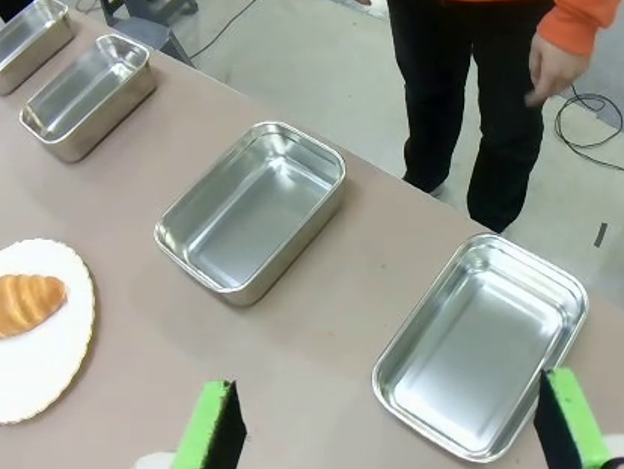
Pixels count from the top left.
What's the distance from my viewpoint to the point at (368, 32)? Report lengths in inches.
approximately 81.2in
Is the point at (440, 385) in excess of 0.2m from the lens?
yes
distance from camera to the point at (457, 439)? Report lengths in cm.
approximately 43.5cm
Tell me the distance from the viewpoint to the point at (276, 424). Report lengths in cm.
approximately 46.9cm
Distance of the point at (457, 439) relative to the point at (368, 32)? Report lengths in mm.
approximately 1905mm
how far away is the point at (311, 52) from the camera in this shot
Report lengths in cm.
approximately 205.2cm
